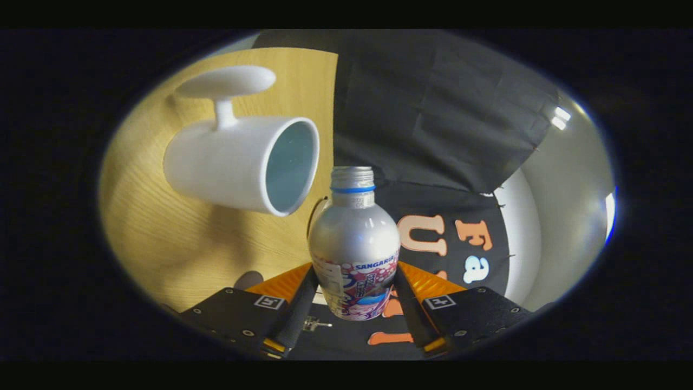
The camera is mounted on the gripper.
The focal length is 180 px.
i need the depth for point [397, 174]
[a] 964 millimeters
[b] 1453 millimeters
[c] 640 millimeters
[a]
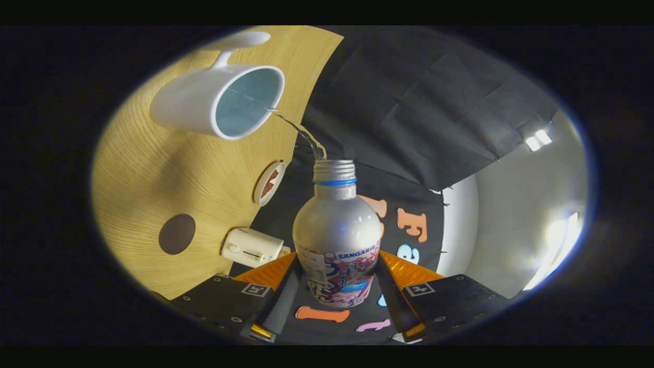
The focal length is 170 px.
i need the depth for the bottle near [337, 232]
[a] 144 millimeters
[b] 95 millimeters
[b]
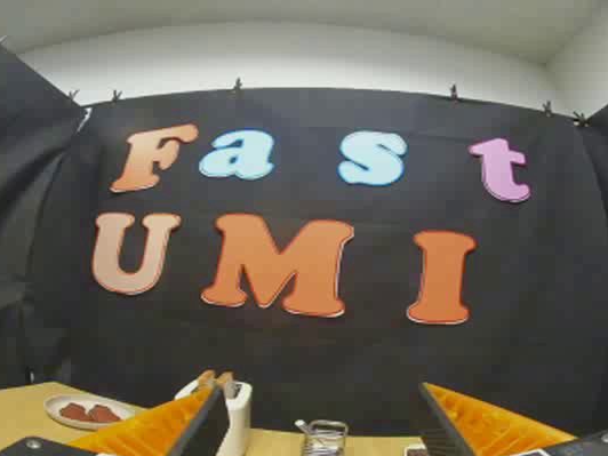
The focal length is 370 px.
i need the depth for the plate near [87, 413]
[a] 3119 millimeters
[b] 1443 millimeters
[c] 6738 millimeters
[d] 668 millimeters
[d]
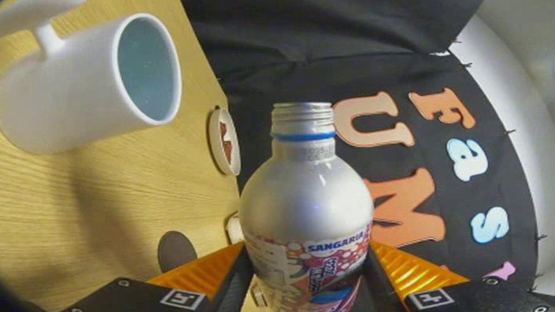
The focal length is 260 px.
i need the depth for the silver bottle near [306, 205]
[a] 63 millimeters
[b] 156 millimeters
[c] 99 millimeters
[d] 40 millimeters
[c]
